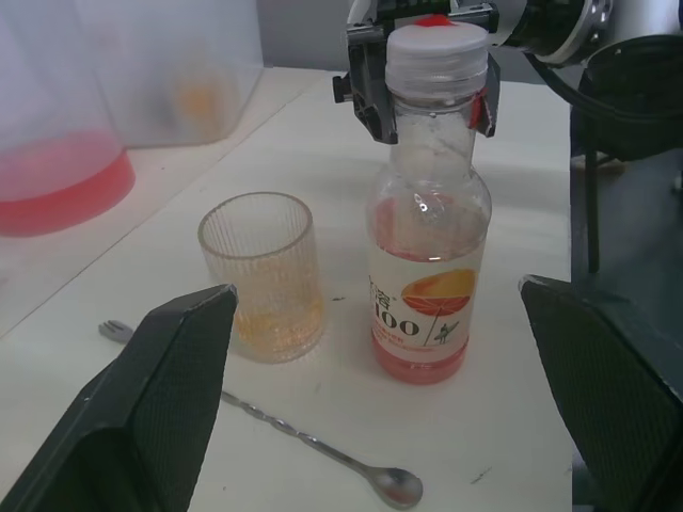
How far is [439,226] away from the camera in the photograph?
0.634 feet

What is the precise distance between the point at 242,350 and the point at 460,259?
0.161m

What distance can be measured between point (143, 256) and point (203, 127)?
0.695 ft

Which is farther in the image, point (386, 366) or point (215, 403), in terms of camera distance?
point (386, 366)

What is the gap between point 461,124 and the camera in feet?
0.557

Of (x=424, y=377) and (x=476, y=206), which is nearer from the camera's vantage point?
(x=476, y=206)

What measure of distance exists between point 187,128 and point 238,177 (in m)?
0.109

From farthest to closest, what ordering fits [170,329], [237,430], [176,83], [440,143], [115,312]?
[176,83], [115,312], [237,430], [440,143], [170,329]

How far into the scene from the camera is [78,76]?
0.393 meters

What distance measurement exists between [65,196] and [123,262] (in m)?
0.093

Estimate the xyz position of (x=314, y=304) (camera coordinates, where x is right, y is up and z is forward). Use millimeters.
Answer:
(-17, -32, 274)

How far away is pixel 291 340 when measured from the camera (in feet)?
0.897

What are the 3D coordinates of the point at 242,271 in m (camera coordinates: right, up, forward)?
(-0.053, -0.009, 0.230)

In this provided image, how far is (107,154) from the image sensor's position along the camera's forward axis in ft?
1.414

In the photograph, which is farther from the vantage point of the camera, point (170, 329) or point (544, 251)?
point (544, 251)

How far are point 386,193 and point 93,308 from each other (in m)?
0.273

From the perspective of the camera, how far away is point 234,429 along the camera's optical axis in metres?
0.251

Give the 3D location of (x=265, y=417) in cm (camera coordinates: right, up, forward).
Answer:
(-4.5, -9.8, 25.5)

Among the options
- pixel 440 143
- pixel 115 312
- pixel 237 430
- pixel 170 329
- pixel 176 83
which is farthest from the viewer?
pixel 176 83

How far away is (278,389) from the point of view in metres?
0.270

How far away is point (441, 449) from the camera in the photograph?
23.0 centimetres

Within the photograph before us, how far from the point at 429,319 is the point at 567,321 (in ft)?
0.471

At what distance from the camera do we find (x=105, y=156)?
1.409 feet
